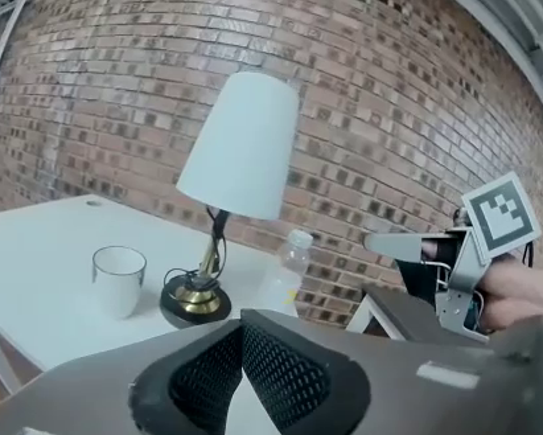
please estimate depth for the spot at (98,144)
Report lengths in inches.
22.9in.

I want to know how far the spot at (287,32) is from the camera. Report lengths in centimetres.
57.2cm.

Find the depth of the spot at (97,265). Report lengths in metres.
0.208m.

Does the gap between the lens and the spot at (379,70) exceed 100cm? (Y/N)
N.

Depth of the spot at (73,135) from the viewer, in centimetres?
55.3cm.

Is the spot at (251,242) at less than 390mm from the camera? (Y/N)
N.

